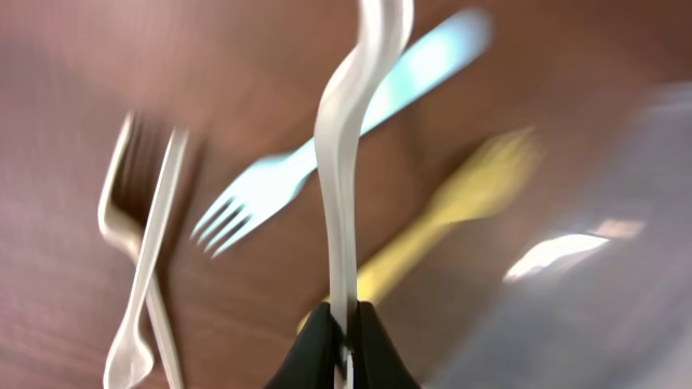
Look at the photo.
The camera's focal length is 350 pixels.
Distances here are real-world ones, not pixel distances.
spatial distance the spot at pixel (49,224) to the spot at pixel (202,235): 7.1 centimetres
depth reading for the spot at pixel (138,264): 17.7 centimetres
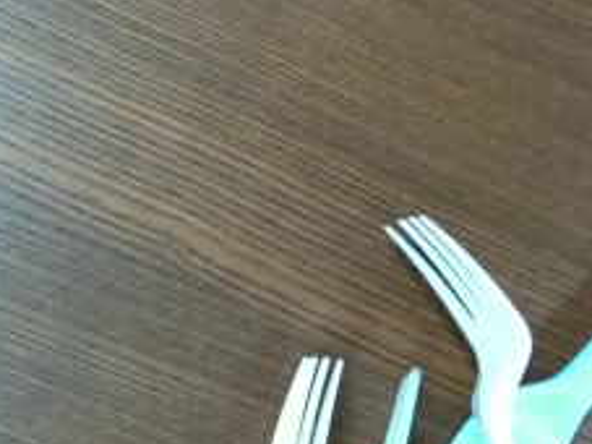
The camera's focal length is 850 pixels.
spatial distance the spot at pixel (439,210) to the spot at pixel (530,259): 3.0 centimetres
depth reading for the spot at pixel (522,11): 26.6 centimetres
